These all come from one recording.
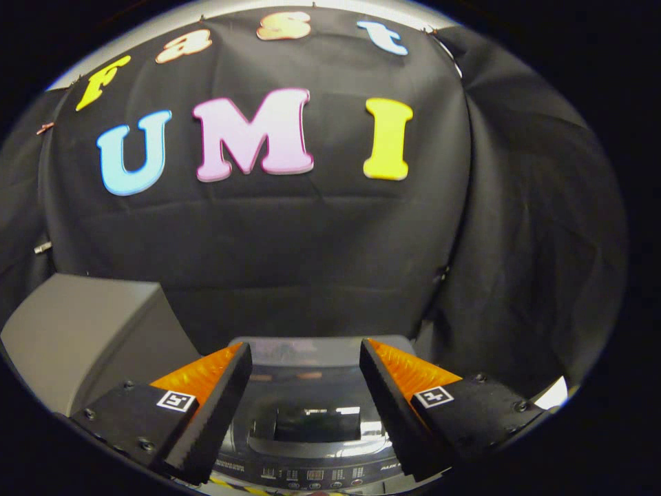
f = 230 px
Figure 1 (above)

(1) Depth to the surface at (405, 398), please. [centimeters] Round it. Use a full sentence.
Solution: The z-distance from the camera to the surface at (405, 398) is 7 centimetres.
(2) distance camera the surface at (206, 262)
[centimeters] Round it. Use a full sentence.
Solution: The distance between the lens and the surface at (206, 262) is 68 centimetres.
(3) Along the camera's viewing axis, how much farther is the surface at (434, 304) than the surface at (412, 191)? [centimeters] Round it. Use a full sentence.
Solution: The depth of the surface at (434, 304) exceeds that of the surface at (412, 191) by 20 centimetres.
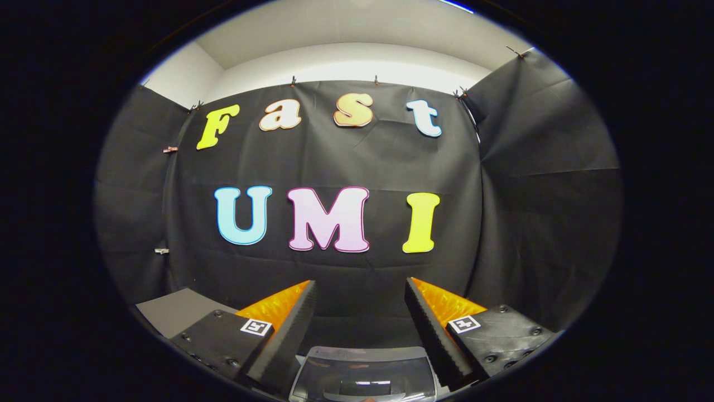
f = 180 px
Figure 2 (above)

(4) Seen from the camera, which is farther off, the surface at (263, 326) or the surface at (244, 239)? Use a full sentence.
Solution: Depth comparison of the surface at (263, 326) and the surface at (244, 239): the farther is the surface at (244, 239).
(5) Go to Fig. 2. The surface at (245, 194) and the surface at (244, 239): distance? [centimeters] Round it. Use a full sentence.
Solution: The surface at (245, 194) and the surface at (244, 239) sit about 24 centimetres from each other.
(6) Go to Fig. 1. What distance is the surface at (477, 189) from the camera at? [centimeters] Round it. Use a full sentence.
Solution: The scene depth at the surface at (477, 189) is 66 centimetres.
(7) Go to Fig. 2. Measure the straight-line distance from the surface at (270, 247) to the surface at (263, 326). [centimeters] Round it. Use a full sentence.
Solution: The 3D distance between the surface at (270, 247) and the surface at (263, 326) comes to 78 centimetres.
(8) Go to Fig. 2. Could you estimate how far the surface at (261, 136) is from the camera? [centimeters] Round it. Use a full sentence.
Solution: The surface at (261, 136) appears at a camera distance of 74 centimetres.
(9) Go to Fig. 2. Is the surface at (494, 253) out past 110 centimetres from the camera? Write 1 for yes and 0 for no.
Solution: 0
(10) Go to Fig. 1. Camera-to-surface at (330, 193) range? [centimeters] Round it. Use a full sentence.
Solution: The distance from the camera to the surface at (330, 193) is 66 centimetres.
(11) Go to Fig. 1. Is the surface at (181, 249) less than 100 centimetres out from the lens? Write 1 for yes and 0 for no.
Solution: 1
